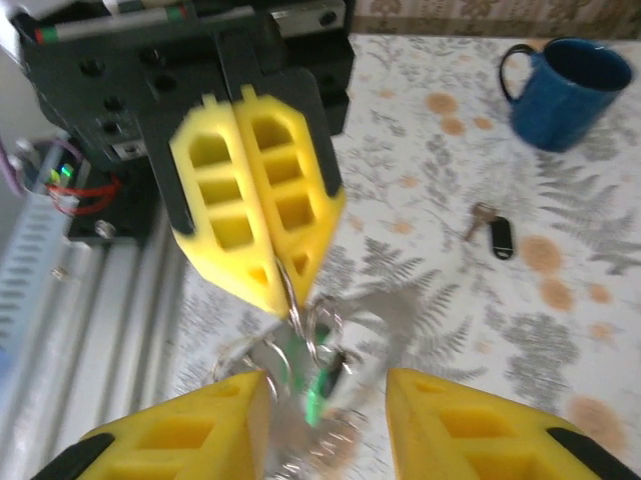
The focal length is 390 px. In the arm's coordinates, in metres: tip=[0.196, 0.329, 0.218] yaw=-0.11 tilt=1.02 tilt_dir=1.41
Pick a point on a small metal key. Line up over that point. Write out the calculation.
Small metal key: at (484, 214)
Where the gripper would land: (304, 457)
Offset right in the image ≈ 0.172 m
Offset up in the image ≈ 0.207 m
Image right, in the arm's axes = (cos(yaw), sin(yaw)) = (cos(-0.11), sin(-0.11)) = (0.994, -0.110)
Image up, in the arm's axes = (-sin(yaw), cos(yaw)) = (0.110, 0.994)
Move = offset right × image right + offset up × image up = 0.172 × (0.994, -0.110) + 0.207 × (0.110, 0.994) = (0.194, 0.187) m
Goal = tip + move = (0.196, 0.329) + (0.194, 0.187) = (0.390, 0.516) m
Distance to move = √(0.194² + 0.187²) = 0.269 m
Lined up before the move (within 0.02 m)? 0.269 ≥ 0.02, so no
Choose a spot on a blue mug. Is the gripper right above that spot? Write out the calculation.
Blue mug: at (559, 99)
Where the gripper would land: (304, 457)
Offset right in the image ≈ 0.244 m
Offset up in the image ≈ 0.300 m
Image right, in the arm's axes = (cos(yaw), sin(yaw)) = (cos(-0.11), sin(-0.11)) = (0.994, -0.110)
Image up, in the arm's axes = (-sin(yaw), cos(yaw)) = (0.110, 0.994)
Move = offset right × image right + offset up × image up = 0.244 × (0.994, -0.110) + 0.300 × (0.110, 0.994) = (0.276, 0.271) m
Goal = tip + move = (0.196, 0.329) + (0.276, 0.271) = (0.472, 0.600) m
Distance to move = √(0.276² + 0.271²) = 0.387 m
Lined up (within 0.02 m)? 0.387 ≥ 0.02, so no
